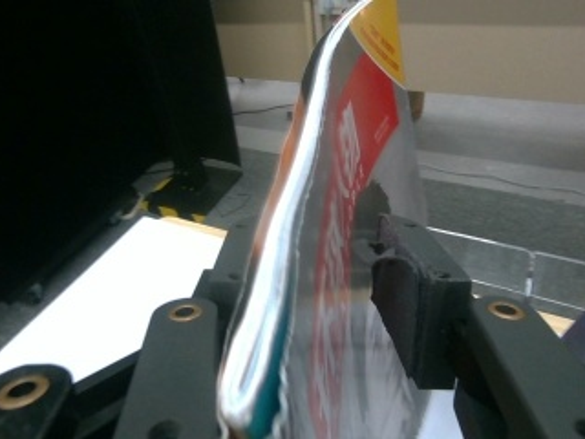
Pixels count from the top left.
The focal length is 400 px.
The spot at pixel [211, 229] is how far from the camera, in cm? Somewhere near 49.9 cm.
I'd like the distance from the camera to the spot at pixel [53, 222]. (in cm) About 127.4 cm from the camera.
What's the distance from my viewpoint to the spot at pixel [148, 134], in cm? It's roughly 158.4 cm from the lens.
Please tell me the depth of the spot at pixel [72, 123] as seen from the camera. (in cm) It's roughly 124.6 cm from the lens.
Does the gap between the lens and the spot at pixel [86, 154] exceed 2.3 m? No
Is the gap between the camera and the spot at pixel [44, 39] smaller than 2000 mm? Yes
